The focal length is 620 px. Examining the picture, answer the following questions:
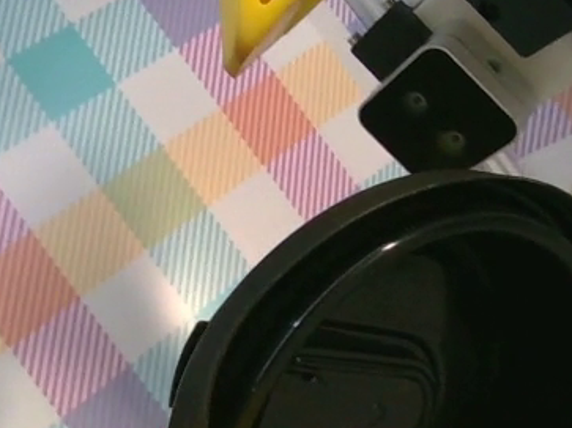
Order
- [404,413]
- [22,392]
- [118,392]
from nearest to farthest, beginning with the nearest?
1. [404,413]
2. [22,392]
3. [118,392]

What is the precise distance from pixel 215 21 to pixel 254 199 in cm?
21.9

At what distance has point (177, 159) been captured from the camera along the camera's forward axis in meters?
0.691

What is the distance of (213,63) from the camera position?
731mm

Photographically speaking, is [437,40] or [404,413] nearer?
[404,413]

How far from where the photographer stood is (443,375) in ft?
0.436

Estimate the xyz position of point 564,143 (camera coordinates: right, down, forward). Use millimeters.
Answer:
(321, -81, 776)

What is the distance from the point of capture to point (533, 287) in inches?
4.79

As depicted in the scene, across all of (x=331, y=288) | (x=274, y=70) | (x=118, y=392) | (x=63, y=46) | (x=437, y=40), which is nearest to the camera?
(x=331, y=288)

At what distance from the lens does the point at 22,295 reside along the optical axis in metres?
0.593

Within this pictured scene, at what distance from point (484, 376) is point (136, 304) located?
1.804ft

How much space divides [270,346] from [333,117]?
72.4 centimetres

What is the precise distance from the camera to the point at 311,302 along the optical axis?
0.281 feet

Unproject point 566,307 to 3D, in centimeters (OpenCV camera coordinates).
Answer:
(5.1, 1.7, 12.0)

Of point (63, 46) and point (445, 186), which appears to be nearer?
point (445, 186)

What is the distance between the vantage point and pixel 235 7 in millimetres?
119

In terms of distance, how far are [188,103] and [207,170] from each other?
81 millimetres

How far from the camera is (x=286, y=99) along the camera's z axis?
76.5cm

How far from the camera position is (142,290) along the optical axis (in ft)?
2.131

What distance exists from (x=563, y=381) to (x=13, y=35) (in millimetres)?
661

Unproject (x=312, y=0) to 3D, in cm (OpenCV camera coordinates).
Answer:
(0.5, -4.6, 13.9)

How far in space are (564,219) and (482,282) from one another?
0.023 m
